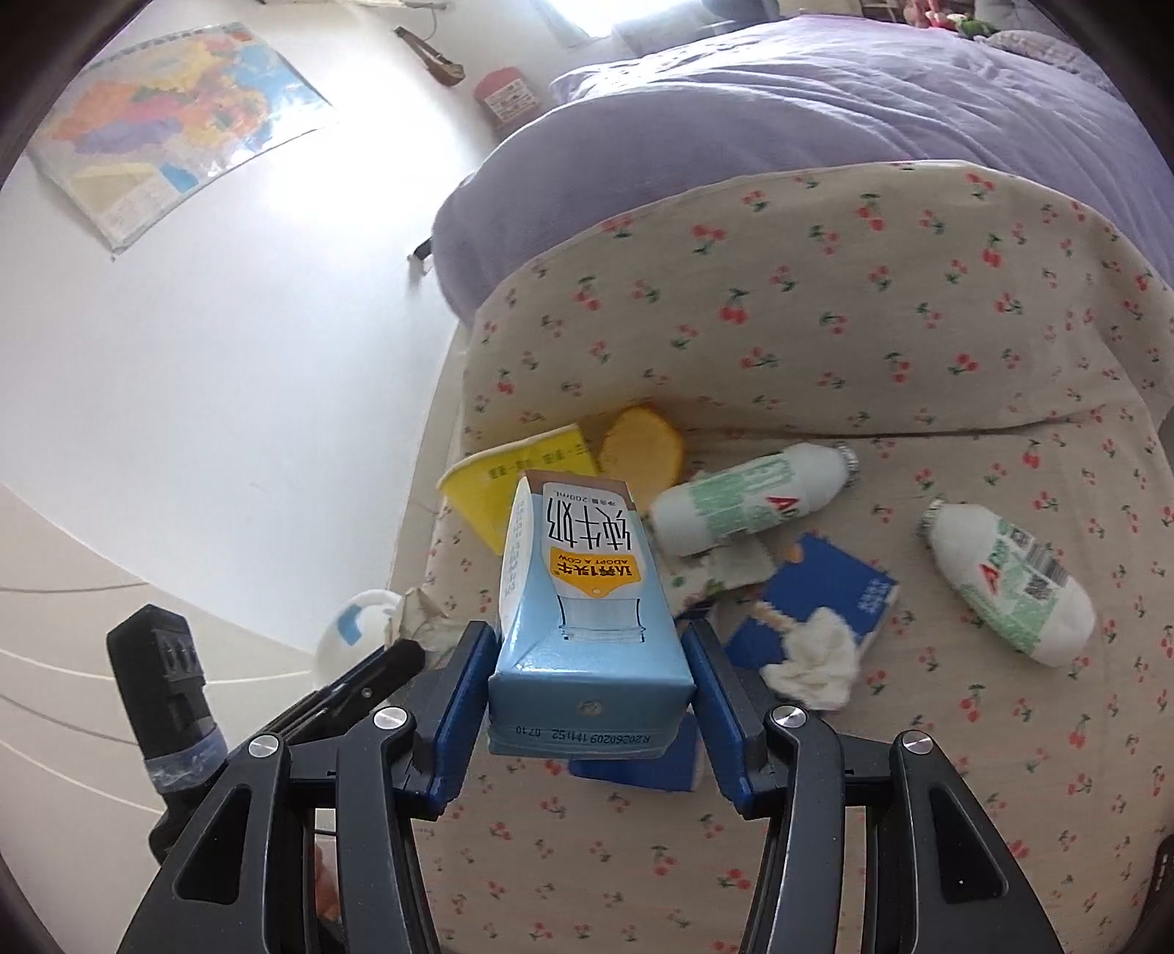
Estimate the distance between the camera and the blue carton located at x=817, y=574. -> 197 mm.
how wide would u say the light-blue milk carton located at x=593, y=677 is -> 47 mm.
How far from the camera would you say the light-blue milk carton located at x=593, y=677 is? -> 99 mm.
